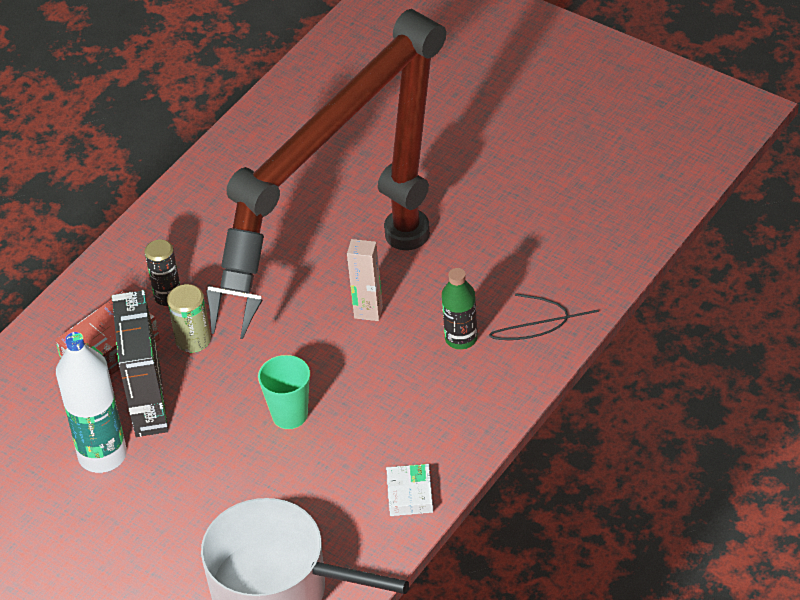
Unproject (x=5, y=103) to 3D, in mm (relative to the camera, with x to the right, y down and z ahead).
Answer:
(-1001, -499, 6268)

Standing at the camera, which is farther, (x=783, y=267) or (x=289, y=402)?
(x=783, y=267)

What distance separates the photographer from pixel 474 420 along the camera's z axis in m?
4.394

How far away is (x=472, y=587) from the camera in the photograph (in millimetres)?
5184

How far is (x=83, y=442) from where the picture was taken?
431.1cm

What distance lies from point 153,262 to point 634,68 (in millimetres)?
1100

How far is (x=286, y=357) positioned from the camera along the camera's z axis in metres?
4.375

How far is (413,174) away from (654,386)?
1174 mm

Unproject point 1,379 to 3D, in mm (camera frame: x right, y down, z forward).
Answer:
(-731, 146, 4529)

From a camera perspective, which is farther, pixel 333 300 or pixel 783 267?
pixel 783 267

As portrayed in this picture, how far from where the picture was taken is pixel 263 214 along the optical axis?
439.1 centimetres

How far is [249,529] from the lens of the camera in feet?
13.818

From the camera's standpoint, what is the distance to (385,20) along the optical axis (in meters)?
5.119

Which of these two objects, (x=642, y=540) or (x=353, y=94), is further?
(x=642, y=540)

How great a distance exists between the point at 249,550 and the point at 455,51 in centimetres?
129.4

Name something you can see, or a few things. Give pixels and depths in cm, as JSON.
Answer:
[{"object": "can", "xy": [189, 318], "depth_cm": 446.8}]

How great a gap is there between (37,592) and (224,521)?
347mm

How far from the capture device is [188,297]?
4470mm
